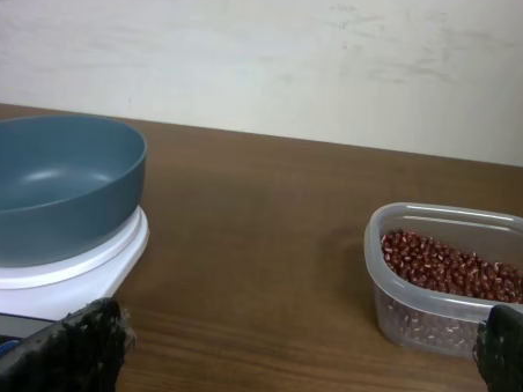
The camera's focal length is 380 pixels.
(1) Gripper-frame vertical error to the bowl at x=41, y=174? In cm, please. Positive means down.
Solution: 7.1
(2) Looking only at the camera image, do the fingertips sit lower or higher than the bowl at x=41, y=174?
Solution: Lower
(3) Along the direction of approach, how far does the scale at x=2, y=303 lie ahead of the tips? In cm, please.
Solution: 13.4
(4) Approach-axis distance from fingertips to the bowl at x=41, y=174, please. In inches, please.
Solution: 10.2
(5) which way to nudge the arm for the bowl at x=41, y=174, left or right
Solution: left
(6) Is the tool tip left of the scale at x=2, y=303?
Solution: No
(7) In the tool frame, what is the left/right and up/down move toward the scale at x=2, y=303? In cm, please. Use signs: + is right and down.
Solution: (-21.9, 11.8)
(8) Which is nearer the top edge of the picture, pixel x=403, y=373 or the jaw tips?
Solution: The jaw tips
